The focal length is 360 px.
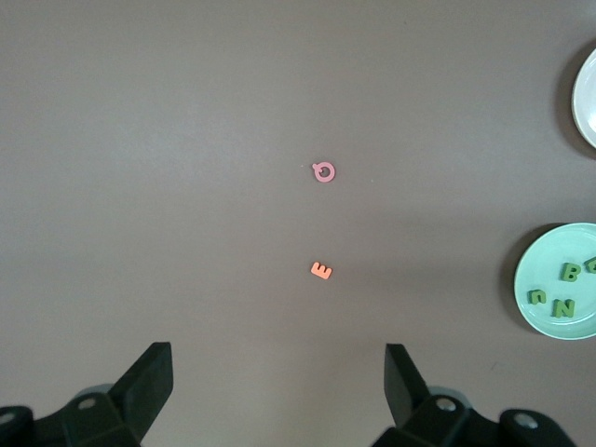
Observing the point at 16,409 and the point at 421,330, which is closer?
the point at 16,409

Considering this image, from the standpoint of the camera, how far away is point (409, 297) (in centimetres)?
62.8

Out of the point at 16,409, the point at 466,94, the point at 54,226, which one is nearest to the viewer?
the point at 16,409

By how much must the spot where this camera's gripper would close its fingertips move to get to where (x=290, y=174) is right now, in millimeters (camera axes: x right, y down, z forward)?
(-8, -150, 440)

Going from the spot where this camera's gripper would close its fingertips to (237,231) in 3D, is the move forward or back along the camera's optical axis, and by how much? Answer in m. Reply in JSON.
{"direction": "forward", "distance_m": 0.455}

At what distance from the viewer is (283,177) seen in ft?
1.984

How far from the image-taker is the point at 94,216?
62.2 cm

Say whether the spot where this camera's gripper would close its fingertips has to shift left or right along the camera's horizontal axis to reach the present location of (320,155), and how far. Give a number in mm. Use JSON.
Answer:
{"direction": "right", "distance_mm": 43}

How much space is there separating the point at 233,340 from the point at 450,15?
2.133ft

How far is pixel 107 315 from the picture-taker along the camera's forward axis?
0.646 m

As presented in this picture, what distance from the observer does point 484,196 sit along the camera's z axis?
60.1cm

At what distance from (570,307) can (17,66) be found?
1015 mm

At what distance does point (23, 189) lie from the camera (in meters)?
0.618

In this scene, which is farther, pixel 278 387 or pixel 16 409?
pixel 278 387

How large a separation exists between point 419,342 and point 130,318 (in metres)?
0.518

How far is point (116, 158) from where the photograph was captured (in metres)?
0.607

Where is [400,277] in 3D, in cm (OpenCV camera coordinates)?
(17.3, 8.7, 62.3)

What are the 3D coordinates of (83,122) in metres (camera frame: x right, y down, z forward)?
(-0.365, -0.176, 0.600)

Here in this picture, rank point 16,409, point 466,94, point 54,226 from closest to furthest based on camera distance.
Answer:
point 16,409 → point 466,94 → point 54,226

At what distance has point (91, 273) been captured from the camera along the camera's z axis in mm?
636

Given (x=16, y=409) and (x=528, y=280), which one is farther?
(x=528, y=280)

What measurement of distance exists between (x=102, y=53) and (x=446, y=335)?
75.3cm

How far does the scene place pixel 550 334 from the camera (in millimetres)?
605

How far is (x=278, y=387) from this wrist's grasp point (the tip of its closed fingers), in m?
0.545

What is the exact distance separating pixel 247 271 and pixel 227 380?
209mm

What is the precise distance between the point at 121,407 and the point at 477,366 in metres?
0.675

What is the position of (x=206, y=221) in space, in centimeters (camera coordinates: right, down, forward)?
(-16.2, -1.1, 61.8)
